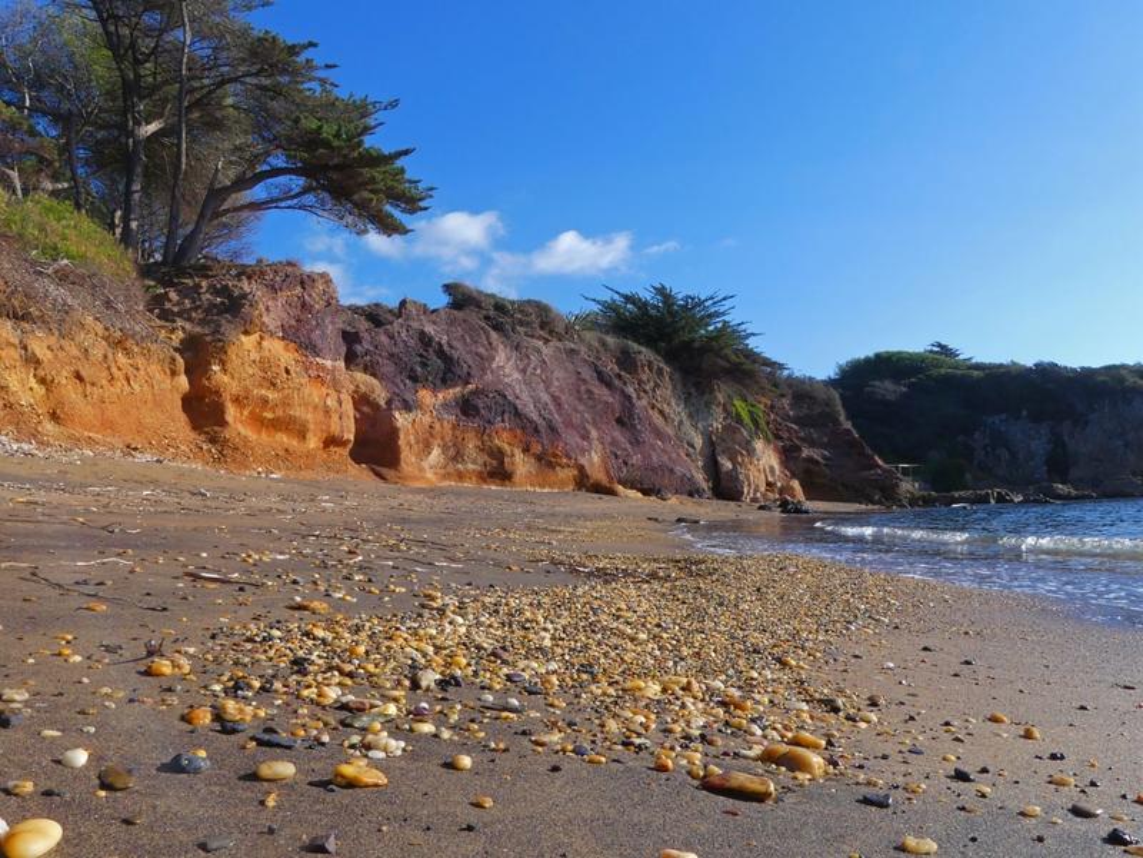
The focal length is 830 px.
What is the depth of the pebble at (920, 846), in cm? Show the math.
Opposite edges: (897, 845), (938, 849)
Real size ≈ 10.6 cm
Apparent size = √((938 - 897)² + (849 - 845)²) = 41 px
Depth = focal length · real size / apparent size = 830 · 10.6 / 41 = 214.6 cm
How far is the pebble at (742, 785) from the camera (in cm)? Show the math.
Opposite edges: (701, 779), (776, 793)
Real size ≈ 22.2 cm
Apparent size = √((776 - 701)² + (793 - 779)²) = 76 px
Depth = focal length · real size / apparent size = 830 · 22.2 / 76 = 242.4 cm
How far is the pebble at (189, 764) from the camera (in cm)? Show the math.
Opposite edges: (169, 762), (210, 762)
Real size ≈ 10.4 cm
Apparent size = 210 - 169 = 41 px
Depth = focal length · real size / apparent size = 830 · 10.4 / 41 = 210.5 cm
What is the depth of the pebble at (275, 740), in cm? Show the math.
Opposite edges: (253, 735), (297, 743)
Real size ≈ 12.8 cm
Apparent size = √((297 - 253)² + (743 - 735)²) = 45 px
Depth = focal length · real size / apparent size = 830 · 12.8 / 45 = 236.1 cm
